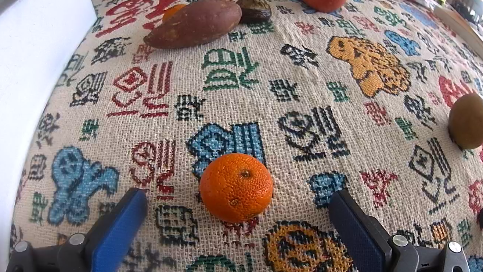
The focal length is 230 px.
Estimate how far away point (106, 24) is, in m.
0.241
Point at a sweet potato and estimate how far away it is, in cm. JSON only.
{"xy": [206, 19], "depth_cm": 17.4}
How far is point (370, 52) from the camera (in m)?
0.195
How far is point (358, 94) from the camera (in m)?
0.159
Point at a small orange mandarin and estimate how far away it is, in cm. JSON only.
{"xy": [235, 184], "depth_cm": 9.3}
